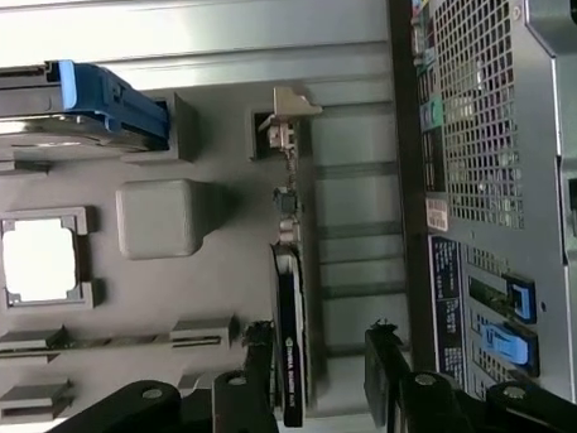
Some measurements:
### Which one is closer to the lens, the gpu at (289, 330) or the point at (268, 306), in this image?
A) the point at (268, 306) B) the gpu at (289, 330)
B

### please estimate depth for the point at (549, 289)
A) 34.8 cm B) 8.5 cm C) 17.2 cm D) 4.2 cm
C

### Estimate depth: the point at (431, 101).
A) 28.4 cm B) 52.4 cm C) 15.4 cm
A

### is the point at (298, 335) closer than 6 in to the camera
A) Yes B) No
B

